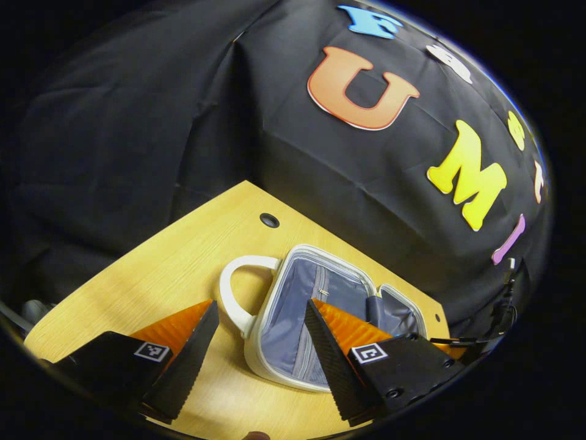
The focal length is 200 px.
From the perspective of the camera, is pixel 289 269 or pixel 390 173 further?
pixel 390 173

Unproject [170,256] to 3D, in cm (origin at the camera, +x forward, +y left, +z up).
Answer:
(23.7, 17.5, -6.1)

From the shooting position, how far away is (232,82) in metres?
0.44

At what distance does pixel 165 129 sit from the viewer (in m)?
0.43

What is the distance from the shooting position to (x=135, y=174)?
446 mm

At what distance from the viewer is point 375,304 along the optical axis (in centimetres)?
31.3

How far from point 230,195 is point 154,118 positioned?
35.3 cm

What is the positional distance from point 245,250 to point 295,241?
15.3 cm

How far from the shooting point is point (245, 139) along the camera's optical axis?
54.8 centimetres

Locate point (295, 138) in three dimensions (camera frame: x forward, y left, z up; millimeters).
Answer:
(520, -14, 266)

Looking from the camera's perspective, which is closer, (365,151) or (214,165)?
(365,151)

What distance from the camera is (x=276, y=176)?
58.7cm

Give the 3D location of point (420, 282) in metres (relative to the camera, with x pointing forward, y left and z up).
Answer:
(0.642, -0.534, -0.281)

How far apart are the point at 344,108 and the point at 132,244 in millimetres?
908

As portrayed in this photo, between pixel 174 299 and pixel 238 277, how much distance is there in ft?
0.35

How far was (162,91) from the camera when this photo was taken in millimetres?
326

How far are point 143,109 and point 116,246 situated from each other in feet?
1.83

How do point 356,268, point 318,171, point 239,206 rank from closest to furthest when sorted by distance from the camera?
point 356,268 → point 239,206 → point 318,171

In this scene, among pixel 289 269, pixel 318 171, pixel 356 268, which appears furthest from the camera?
pixel 318 171

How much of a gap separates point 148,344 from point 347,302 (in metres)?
0.33

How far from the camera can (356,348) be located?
68 millimetres

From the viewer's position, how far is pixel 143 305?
15.5cm

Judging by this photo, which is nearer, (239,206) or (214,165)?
(239,206)
